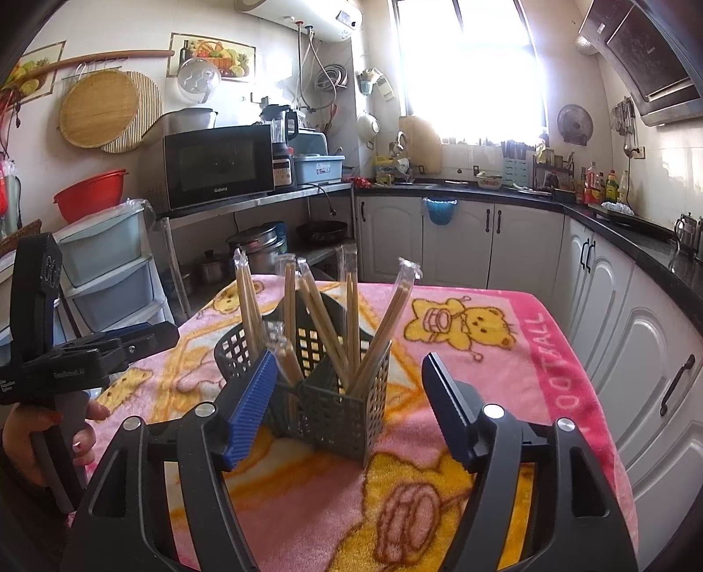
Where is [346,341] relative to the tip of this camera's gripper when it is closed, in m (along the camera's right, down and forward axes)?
(-0.004, 0.014, 0.128)

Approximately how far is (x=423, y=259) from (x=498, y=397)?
133.6 centimetres

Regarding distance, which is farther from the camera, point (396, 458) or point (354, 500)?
point (396, 458)

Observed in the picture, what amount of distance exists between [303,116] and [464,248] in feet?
4.532

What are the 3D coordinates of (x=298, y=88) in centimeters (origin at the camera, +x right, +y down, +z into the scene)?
(-35.0, -138.2, 146.0)

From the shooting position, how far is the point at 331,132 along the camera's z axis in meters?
1.759

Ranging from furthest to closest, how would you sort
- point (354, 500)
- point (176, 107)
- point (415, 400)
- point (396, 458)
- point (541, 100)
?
point (541, 100) → point (176, 107) → point (415, 400) → point (396, 458) → point (354, 500)

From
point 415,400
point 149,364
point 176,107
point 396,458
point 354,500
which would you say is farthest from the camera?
point 176,107

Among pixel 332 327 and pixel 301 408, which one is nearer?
pixel 301 408

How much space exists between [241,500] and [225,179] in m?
0.896

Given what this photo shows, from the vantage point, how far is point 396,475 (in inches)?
8.99

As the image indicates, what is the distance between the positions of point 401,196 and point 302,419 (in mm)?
1450

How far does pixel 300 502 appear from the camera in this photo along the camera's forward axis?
0.203 meters

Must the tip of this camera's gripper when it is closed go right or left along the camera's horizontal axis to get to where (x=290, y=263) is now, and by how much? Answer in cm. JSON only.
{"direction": "left", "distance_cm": 5.6}

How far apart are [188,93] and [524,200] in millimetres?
1774

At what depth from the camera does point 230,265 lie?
116.3cm

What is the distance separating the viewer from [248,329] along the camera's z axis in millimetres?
299

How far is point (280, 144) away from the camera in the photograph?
1.089 m

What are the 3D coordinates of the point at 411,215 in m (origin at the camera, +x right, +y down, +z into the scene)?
(0.366, -0.427, 1.500)

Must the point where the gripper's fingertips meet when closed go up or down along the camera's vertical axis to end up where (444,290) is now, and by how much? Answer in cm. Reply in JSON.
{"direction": "up", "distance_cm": 3.4}

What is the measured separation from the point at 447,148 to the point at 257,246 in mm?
1574

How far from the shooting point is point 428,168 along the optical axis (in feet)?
5.944

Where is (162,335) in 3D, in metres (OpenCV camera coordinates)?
(-0.123, 0.031, 0.146)

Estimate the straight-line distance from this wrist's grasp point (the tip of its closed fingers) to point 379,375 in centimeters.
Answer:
11.4

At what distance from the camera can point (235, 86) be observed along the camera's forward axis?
3.546 ft

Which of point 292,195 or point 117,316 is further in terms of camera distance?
point 292,195

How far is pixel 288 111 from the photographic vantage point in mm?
1053
